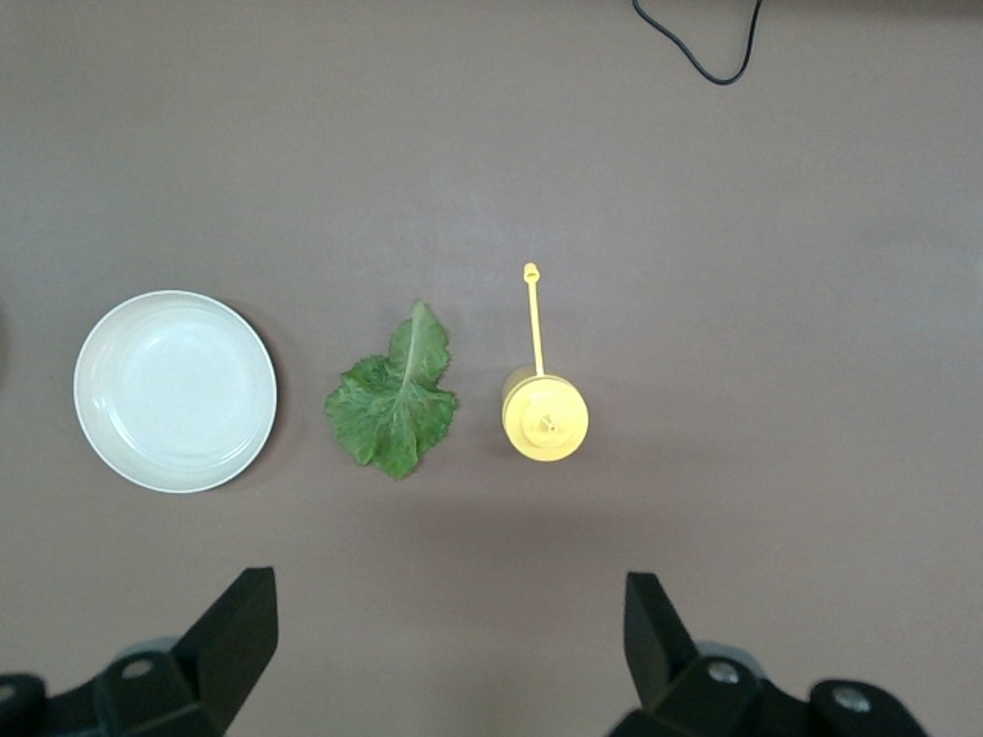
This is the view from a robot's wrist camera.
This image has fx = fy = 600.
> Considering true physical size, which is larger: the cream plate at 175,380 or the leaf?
cream plate
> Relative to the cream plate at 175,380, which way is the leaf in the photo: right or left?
right
